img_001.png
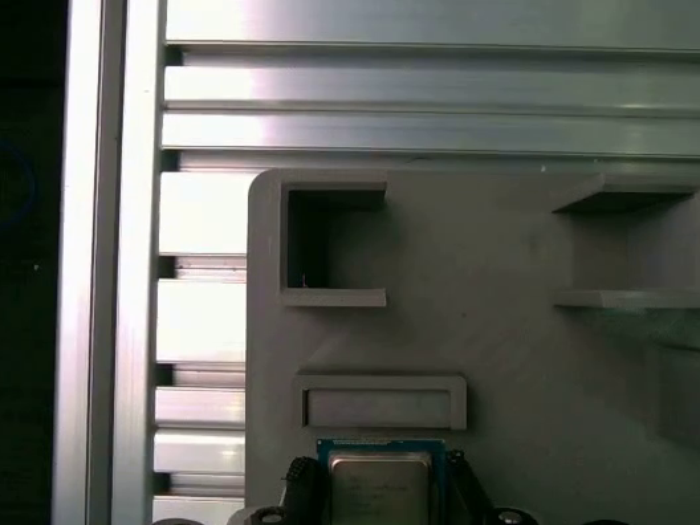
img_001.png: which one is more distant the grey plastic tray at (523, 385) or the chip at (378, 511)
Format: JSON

{"estimate": "grey plastic tray"}

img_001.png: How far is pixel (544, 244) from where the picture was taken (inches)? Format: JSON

{"estimate_in": 7.3}

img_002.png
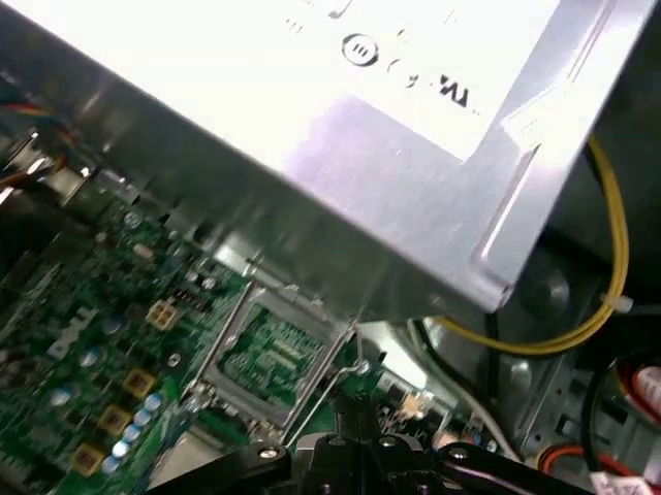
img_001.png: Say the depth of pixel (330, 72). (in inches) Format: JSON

{"estimate_in": 7.8}

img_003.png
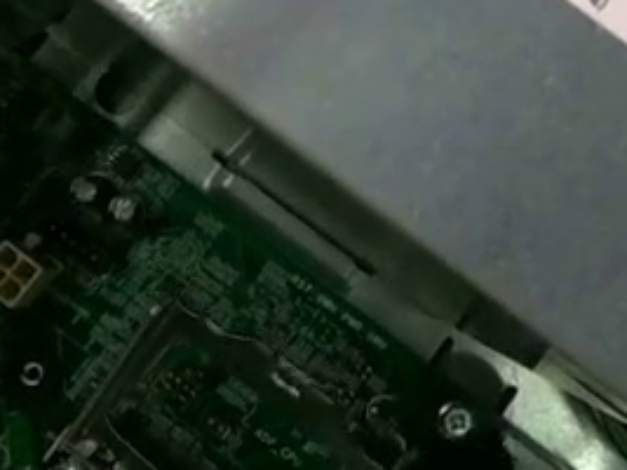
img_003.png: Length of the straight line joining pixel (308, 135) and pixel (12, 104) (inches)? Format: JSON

{"estimate_in": 6.2}

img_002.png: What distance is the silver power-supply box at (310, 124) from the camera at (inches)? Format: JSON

{"estimate_in": 2.6}

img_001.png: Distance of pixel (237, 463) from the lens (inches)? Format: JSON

{"estimate_in": 7.5}

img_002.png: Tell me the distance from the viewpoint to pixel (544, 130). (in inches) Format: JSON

{"estimate_in": 2.7}

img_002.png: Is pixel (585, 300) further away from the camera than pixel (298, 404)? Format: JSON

{"estimate": true}

